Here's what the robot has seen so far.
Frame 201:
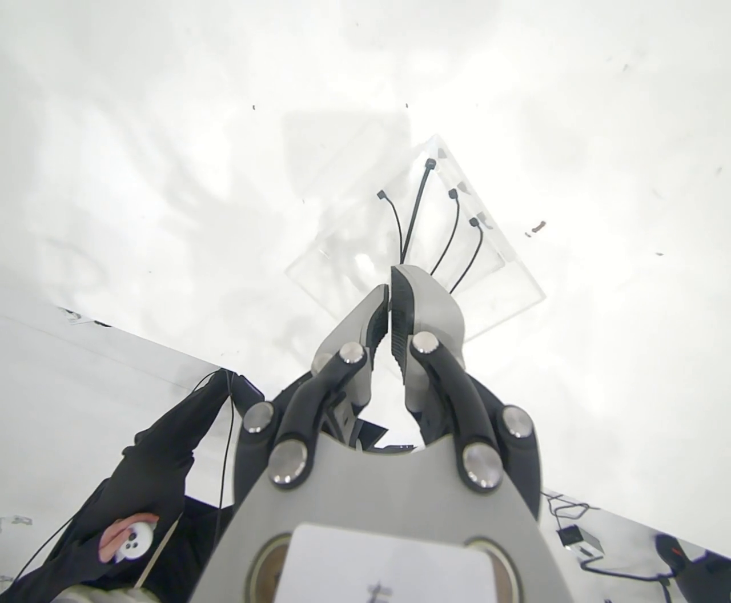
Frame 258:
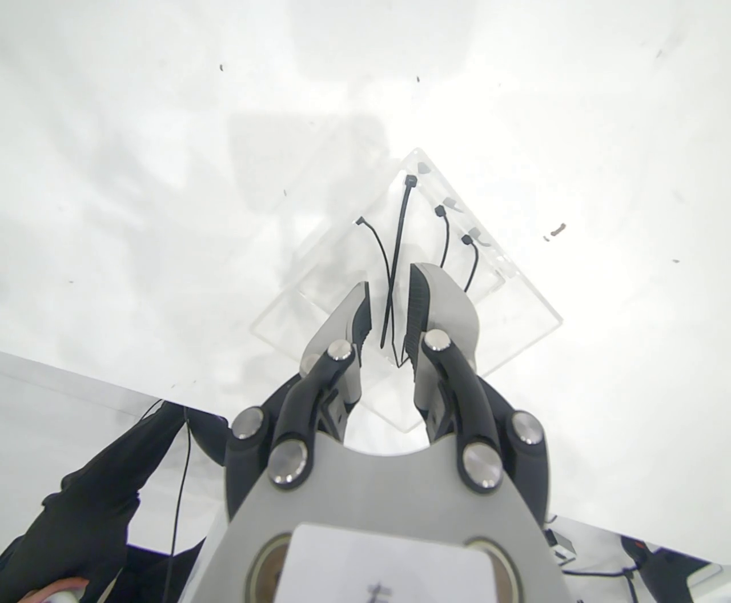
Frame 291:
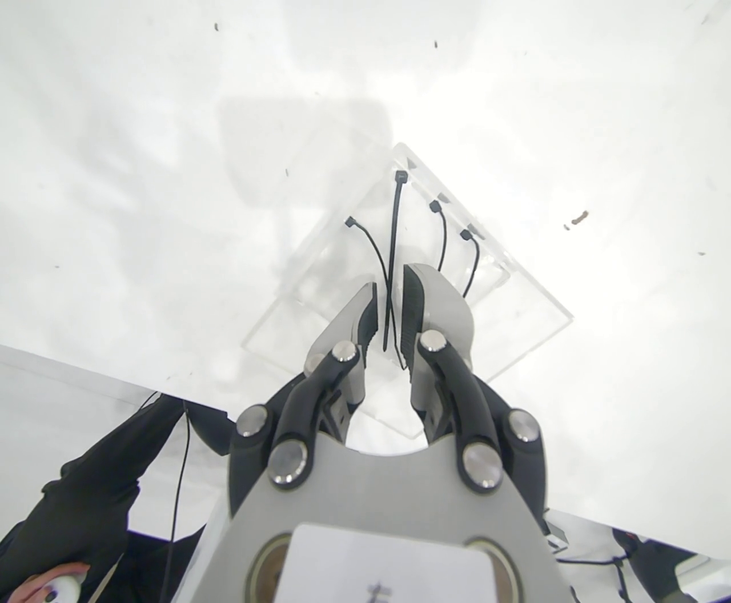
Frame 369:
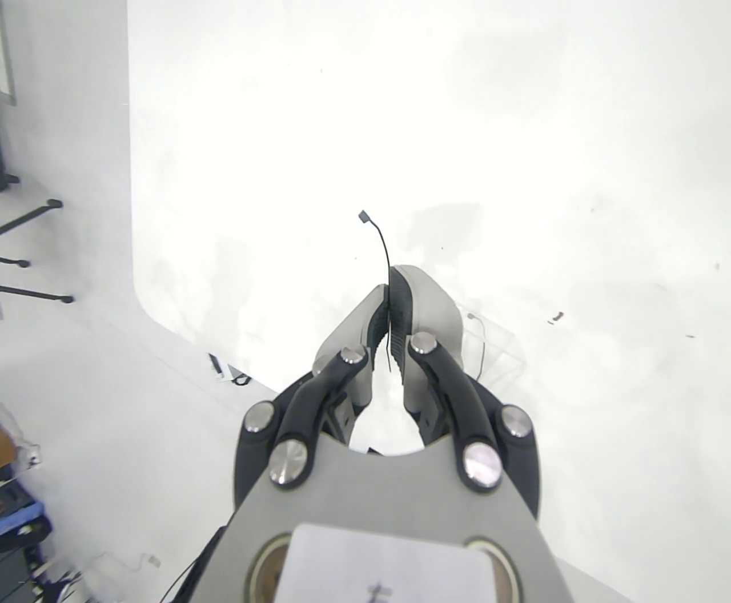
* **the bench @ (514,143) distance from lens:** 6.9 in.
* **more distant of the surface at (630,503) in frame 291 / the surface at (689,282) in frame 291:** The surface at (630,503) in frame 291.
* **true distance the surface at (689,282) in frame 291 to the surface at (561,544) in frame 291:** 94.4 in.
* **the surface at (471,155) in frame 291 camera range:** 4.4 in.
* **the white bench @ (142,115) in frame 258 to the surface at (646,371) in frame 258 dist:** 12.6 in.
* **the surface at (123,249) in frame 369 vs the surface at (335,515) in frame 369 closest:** The surface at (335,515) in frame 369.
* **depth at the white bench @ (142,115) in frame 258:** 4.2 in.
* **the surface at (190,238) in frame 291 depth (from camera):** 4.8 in.
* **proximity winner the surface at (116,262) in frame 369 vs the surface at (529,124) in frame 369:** The surface at (529,124) in frame 369.
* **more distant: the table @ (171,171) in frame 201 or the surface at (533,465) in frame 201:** The table @ (171,171) in frame 201.
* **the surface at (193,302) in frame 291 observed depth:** 5.3 in.
